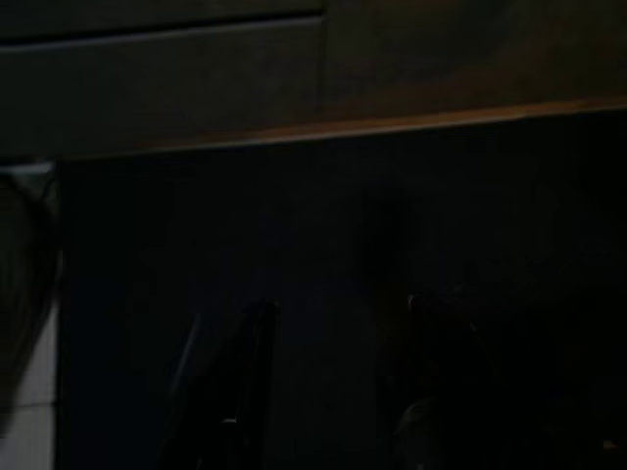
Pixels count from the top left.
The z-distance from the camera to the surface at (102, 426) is 65.5 cm.
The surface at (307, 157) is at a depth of 72.3 cm.
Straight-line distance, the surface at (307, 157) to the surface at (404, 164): 17.6 cm.
